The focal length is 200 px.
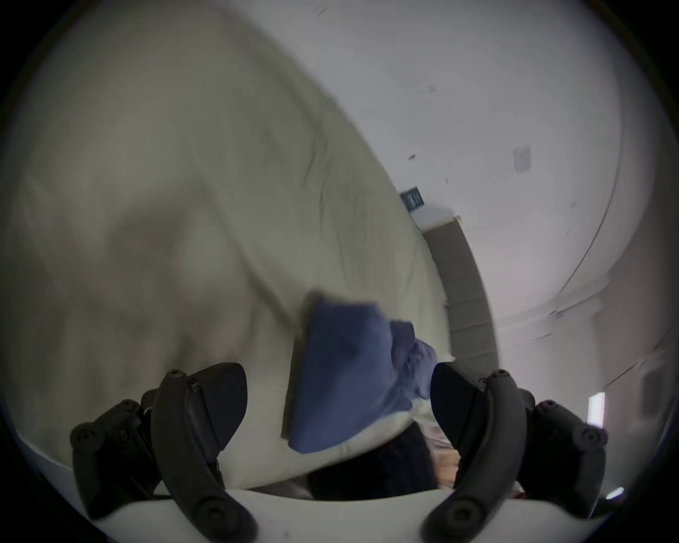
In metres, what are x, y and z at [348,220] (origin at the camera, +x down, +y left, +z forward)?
(-0.078, -0.014, 0.294)

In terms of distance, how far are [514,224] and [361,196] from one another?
1.848 metres

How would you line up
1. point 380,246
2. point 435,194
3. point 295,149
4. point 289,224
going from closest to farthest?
point 289,224, point 295,149, point 380,246, point 435,194

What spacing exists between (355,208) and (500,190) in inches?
59.05

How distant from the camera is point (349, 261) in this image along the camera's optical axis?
0.847ft

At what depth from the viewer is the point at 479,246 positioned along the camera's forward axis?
5.396ft

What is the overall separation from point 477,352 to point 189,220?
1.199 metres

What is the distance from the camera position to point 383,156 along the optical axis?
103.6 cm

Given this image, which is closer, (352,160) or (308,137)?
(308,137)

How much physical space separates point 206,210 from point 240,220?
0.090ft

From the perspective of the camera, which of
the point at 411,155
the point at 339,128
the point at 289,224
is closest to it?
the point at 289,224

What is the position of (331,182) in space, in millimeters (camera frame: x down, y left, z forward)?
(-134, 12, 282)

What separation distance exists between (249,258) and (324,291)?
85 mm

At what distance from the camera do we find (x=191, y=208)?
9.8 centimetres

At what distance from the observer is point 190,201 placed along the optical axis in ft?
0.320

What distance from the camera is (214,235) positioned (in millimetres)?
110

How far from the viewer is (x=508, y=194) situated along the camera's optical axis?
1.117 metres

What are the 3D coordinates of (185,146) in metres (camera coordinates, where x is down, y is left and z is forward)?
(-0.091, 0.111, 0.098)

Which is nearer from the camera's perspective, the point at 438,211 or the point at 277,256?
the point at 277,256

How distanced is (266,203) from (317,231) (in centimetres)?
6.8

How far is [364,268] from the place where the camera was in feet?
0.958

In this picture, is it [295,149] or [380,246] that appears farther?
[380,246]

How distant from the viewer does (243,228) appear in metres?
0.131
